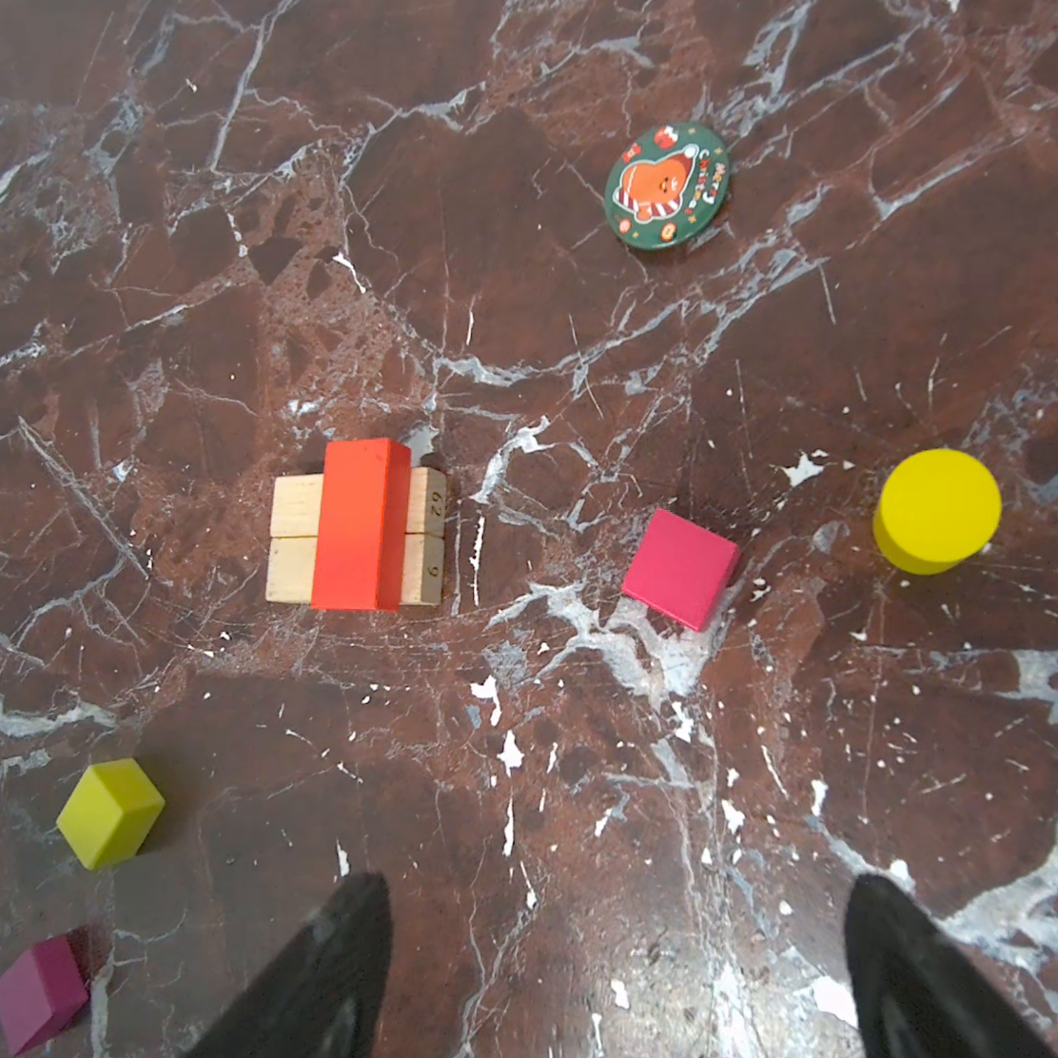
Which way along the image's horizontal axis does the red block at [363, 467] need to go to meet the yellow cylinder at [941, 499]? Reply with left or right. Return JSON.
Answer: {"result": "right"}
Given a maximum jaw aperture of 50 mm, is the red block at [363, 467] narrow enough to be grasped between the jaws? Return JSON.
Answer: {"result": true}
